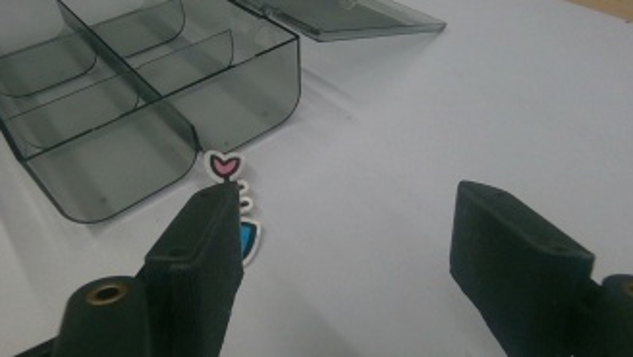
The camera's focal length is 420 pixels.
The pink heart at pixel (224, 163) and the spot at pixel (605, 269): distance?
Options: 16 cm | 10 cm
16 cm
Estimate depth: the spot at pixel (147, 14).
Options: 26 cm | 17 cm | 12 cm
26 cm
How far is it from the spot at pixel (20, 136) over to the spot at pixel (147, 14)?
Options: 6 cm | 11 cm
11 cm
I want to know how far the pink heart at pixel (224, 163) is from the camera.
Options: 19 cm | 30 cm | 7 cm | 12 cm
19 cm
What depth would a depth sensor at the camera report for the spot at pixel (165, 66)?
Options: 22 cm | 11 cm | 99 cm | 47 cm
22 cm
